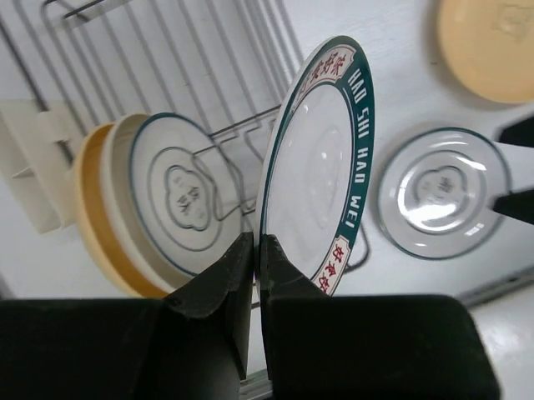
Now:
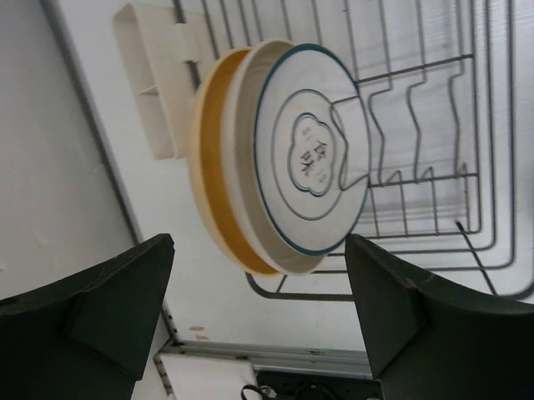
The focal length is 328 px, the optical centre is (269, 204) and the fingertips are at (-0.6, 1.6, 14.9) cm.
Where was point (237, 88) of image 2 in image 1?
[108, 157]
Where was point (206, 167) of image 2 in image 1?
[97, 229]
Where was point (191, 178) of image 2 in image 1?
[84, 242]
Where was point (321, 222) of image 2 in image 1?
[211, 250]
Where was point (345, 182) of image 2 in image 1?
[221, 215]
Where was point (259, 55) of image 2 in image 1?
[121, 127]
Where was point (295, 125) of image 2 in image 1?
[167, 176]
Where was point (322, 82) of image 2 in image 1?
[181, 140]
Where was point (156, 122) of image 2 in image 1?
[35, 199]
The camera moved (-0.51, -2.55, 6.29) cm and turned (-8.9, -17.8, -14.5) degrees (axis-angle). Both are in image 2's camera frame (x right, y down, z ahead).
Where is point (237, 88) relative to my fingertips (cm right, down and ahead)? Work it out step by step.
Same point in image 1: (108, 157)
Lens distortion: small
Corrected for the turn = (108, 157) rotated by (8.9, 17.8, 14.5) degrees = (238, 85)
Parallax in y = 85 - 88 = -3 px, too small to triangulate
Depth ≈ 20.6 cm
Right of the camera = (x - centre x) * depth / focal length = (237 - 269) * 20.6 / 328 = -2.0 cm
Down from the camera = (y - centre y) * depth / focal length = (88 - 204) * 20.6 / 328 = -7.3 cm
Offset = (right, down, depth) - fingertips = (-2.0, -7.3, 20.6) - (-0.6, 1.6, 14.9) = (-1.4, -8.9, 5.7) cm
Would the fingertips close on that exact spot? no
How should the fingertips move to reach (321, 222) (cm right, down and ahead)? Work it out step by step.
Same point in image 1: (211, 250)
Lens distortion: small
Corrected for the turn = (211, 250) rotated by (8.9, 17.8, 14.5) degrees = (310, 196)
Parallax in y = 196 - 222 = -26 px
Pixels from centre = 196 - 204 = -8 px
Depth = (focal length * move down - pixels from centre * move ahead) / parallax = (328 * (-2.55) - (-8) * 6.29) / (-26) = (-836.4 - (-50.32)) / (-26) = -786.08 / (-26) = 30.2 cm
Right of the camera = (x - centre x) * depth / focal length = (321 - 269) * 30.2 / 328 = 4.8 cm
Down from the camera = (y - centre y) * depth / focal length = (222 - 204) * 30.2 / 328 = 1.7 cm
Offset = (right, down, depth) - fingertips = (4.8, 1.7, 30.2) - (-0.6, 1.6, 14.9) = (5.4, 0.1, 15.3) cm
Would the fingertips close on that exact spot? no
